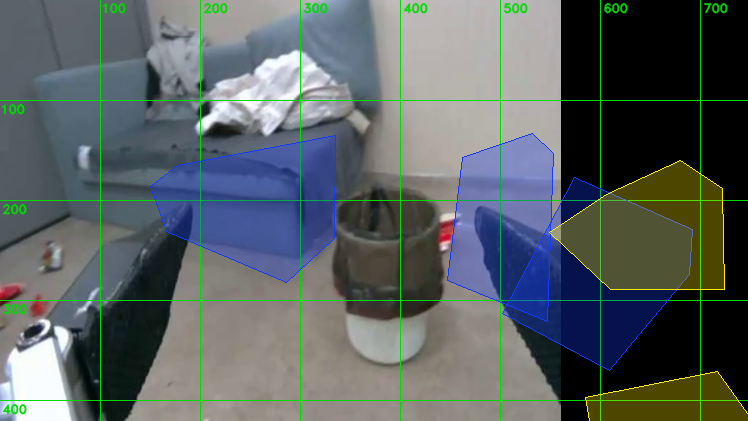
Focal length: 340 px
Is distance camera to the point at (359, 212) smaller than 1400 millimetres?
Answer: Yep.
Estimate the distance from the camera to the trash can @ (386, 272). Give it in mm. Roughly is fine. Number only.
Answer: 683
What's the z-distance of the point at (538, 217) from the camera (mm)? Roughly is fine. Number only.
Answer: 1195
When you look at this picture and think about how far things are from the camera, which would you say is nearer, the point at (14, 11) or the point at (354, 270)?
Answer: point at (354, 270)
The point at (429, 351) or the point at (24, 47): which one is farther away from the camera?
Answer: point at (24, 47)
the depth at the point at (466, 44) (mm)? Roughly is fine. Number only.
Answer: 1431
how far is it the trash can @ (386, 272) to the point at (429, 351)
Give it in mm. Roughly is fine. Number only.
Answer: 226
